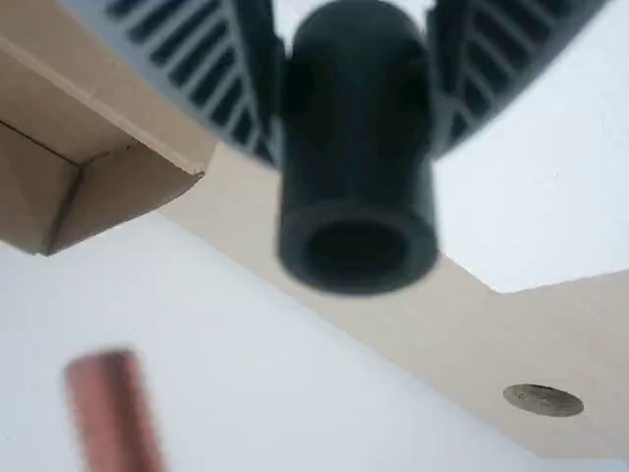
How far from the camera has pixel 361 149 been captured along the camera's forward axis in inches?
4.10

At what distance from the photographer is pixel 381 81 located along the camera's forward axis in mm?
111

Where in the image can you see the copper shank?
(110, 413)

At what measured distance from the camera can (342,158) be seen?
104mm

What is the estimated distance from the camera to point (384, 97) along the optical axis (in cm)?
11.0

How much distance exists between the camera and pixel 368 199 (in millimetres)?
100
